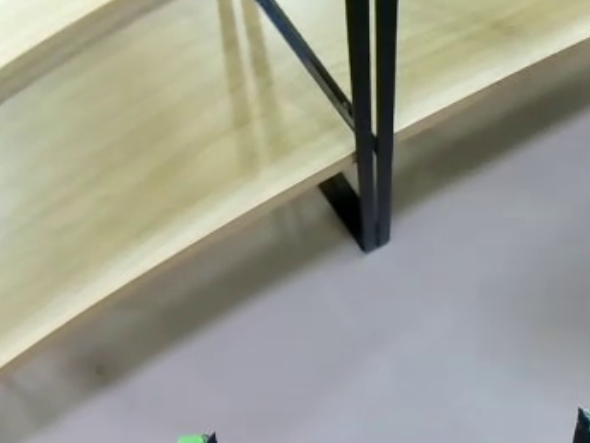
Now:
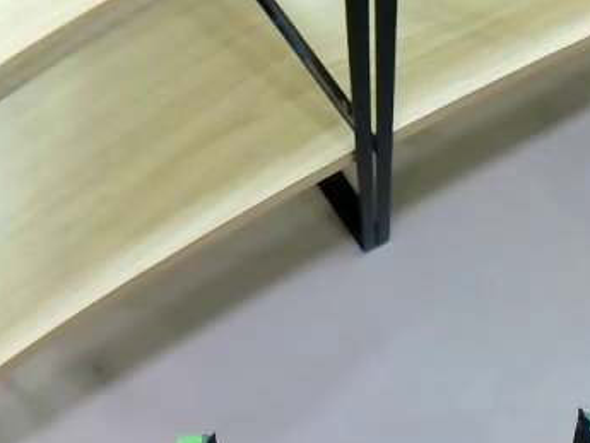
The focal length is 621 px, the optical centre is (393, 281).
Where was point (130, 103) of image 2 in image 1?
[131, 104]
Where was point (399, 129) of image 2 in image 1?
[399, 130]
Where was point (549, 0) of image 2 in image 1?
[549, 2]
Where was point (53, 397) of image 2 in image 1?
[54, 398]
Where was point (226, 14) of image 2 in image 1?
[227, 15]
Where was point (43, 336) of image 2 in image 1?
[44, 336]
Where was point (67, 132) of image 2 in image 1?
[68, 133]
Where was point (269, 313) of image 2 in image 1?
[269, 314]
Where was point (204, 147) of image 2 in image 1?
[205, 148]
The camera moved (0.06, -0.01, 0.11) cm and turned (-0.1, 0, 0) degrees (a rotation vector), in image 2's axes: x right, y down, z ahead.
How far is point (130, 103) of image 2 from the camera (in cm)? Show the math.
In image 1: (131, 104)
Lens distortion: too large to triangulate
Depth ≈ 36.3 cm
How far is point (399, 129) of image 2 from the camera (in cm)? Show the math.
In image 1: (399, 130)
Lens distortion: small
With the camera's turn undone = (399, 130) rotated by (0.1, 0, 0) degrees = (399, 129)
Parallax in x = 399 - 399 = 0 px, too small to triangulate
Depth ≈ 36.2 cm
